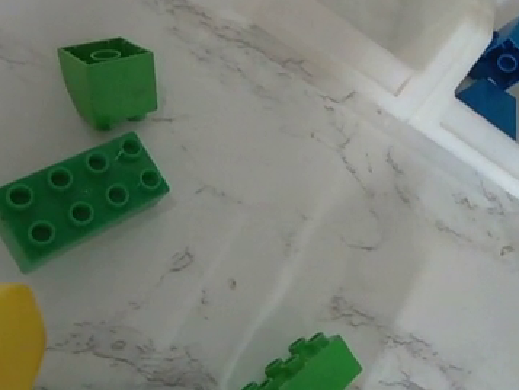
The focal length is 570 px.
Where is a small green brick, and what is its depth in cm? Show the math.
Location: (108, 73)
Endpoints: (68, 90), (154, 76)
Span in the image = sqrt((154 - 68)^2 + (90 - 76)^2) = 87 px
True span ≈ 3.8 cm
Distance from the camera = focal length * true span / span in the image = 570 * 3.8 / 87 = 24.9 cm
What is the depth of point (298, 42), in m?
0.32
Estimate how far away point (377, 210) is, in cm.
33.5
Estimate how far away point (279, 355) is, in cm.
26.6
